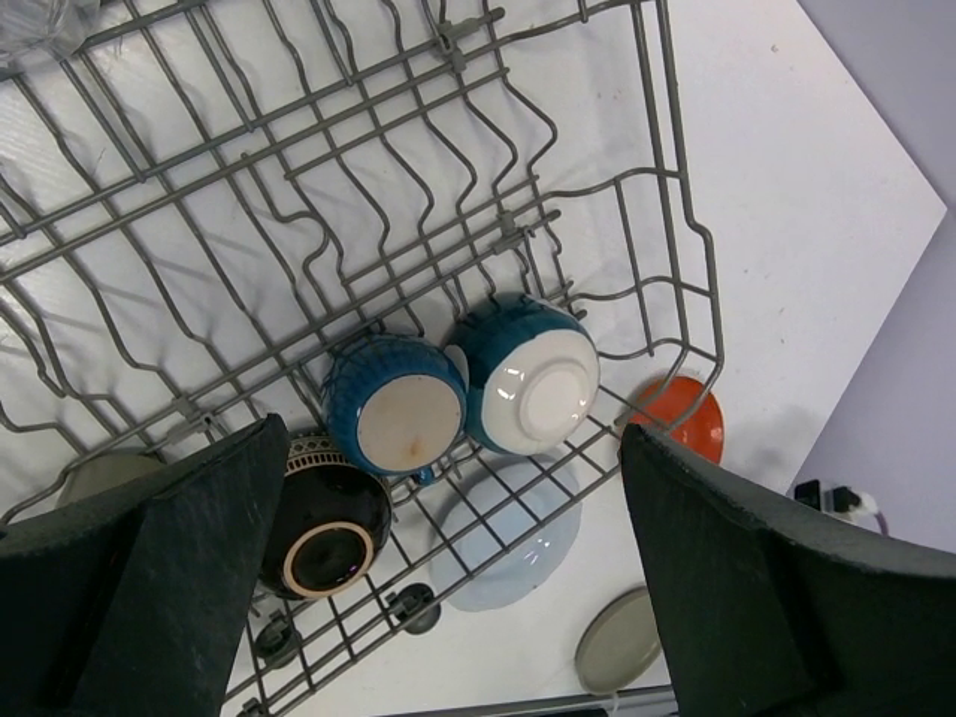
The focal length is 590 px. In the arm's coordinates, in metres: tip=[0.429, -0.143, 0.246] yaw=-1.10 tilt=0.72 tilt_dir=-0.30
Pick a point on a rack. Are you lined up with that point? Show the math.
Rack: pixel (247, 185)
Going straight down, the gripper lands at: (259, 259)
Offset right in the image ≈ -0.002 m
Offset up in the image ≈ 0.040 m
Image right, in the arm's axes = (cos(yaw), sin(yaw)) = (cos(-1.10), sin(-1.10)) = (0.454, -0.891)
Image up, in the arm's axes = (-sin(yaw), cos(yaw)) = (0.891, 0.454)
Move = offset right × image right + offset up × image up = -0.002 × (0.454, -0.891) + 0.040 × (0.891, 0.454) = (0.035, 0.020) m
Target = tip + move = (0.429, -0.143) + (0.035, 0.020) = (0.464, -0.123) m
Distance to move = √(0.035² + 0.020²) = 0.040 m
Lined up (within 0.02 m)? 0.040 ≥ 0.02, so no
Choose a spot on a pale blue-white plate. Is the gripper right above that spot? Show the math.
Pale blue-white plate: pixel (523, 571)
Going straight down, the gripper lands at: (259, 259)
Offset right in the image ≈ 0.191 m
Offset up in the image ≈ -0.303 m
Image right, in the arm's axes = (cos(yaw), sin(yaw)) = (cos(-1.10), sin(-1.10)) = (0.454, -0.891)
Image up, in the arm's axes = (-sin(yaw), cos(yaw)) = (0.891, 0.454)
Move = offset right × image right + offset up × image up = 0.191 × (0.454, -0.891) + (-0.303) × (0.891, 0.454) = (-0.183, -0.308) m
Target = tip + move = (0.429, -0.143) + (-0.183, -0.308) = (0.246, -0.451) m
Distance to move = √((-0.183)² + (-0.308)²) = 0.358 m
Lined up (within 0.02 m)? 0.358 ≥ 0.02, so no
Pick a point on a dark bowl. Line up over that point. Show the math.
Dark bowl: pixel (333, 516)
Going straight down, the gripper lands at: (259, 259)
Offset right in the image ≈ 0.012 m
Offset up in the image ≈ -0.141 m
Image right, in the arm's axes = (cos(yaw), sin(yaw)) = (cos(-1.10), sin(-1.10)) = (0.454, -0.891)
Image up, in the arm's axes = (-sin(yaw), cos(yaw)) = (0.891, 0.454)
Move = offset right × image right + offset up × image up = 0.012 × (0.454, -0.891) + (-0.141) × (0.891, 0.454) = (-0.120, -0.075) m
Target = tip + move = (0.429, -0.143) + (-0.120, -0.075) = (0.309, -0.218) m
Distance to move = √((-0.120)² + (-0.075)²) = 0.142 m
Lined up to begin with (within 0.02 m)? 0.142 ≥ 0.02, so no
